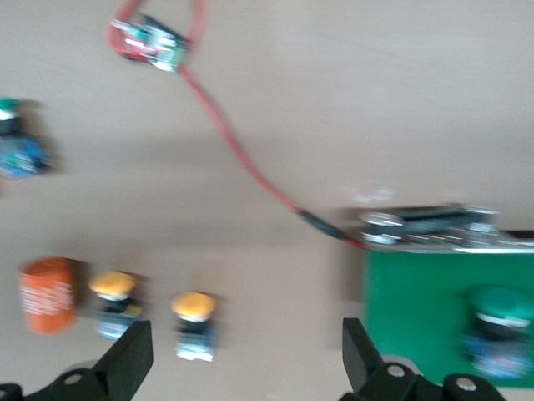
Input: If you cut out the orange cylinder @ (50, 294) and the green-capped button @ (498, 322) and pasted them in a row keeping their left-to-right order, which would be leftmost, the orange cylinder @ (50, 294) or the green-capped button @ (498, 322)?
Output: the orange cylinder
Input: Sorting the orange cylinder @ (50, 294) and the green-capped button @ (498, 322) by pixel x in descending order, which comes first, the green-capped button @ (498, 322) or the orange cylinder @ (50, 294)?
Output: the green-capped button
